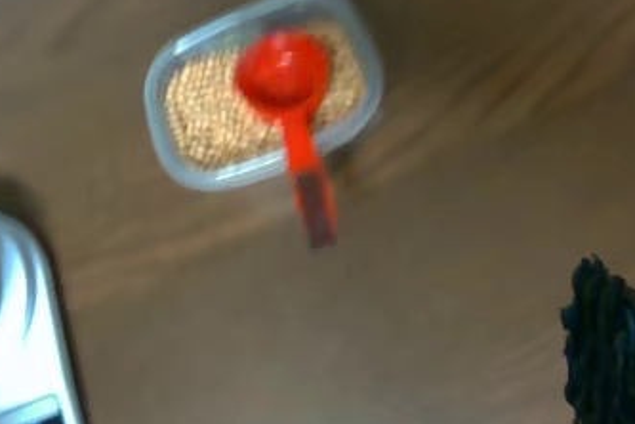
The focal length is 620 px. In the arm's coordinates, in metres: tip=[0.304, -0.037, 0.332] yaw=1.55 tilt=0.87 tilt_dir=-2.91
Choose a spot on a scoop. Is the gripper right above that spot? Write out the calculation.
Scoop: at (281, 75)
Spot straight below the gripper: (397, 385)
Gap right in the picture ≈ -0.055 m
Gap up in the picture ≈ 0.197 m
Picture right, in the arm's axes = (cos(yaw), sin(yaw)) = (cos(1.55), sin(1.55)) = (0.021, 1.000)
Picture up, in the arm's axes = (-sin(yaw), cos(yaw)) = (-1.000, 0.021)
Move = gap right · picture right + gap up · picture up = -0.055 · (0.021, 1.000) + 0.197 · (-1.000, 0.021) = (-0.198, -0.051) m
Goal = tip + move = (0.304, -0.037) + (-0.198, -0.051) = (0.106, -0.088) m
Length of the move = √((-0.198)² + (-0.051)²) = 0.204 m
Lined up (within 0.02 m)? 0.204 ≥ 0.02, so no
